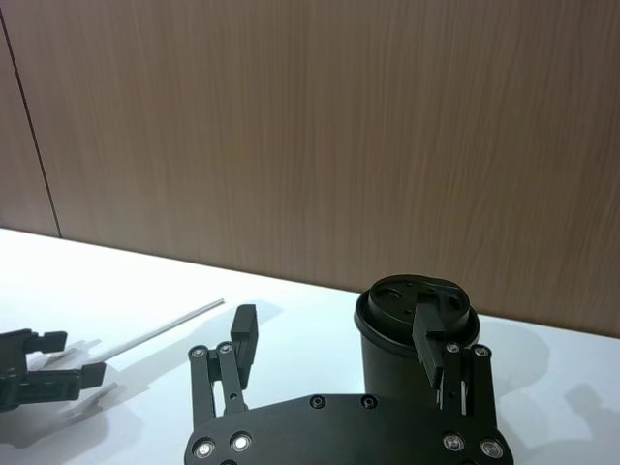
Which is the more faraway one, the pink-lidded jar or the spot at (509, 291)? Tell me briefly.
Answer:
This photo doesn't show any pink-lidded jar.
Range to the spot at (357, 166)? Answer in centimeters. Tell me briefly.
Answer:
In this image, the depth of the spot at (357, 166) is roughly 43.0 cm.
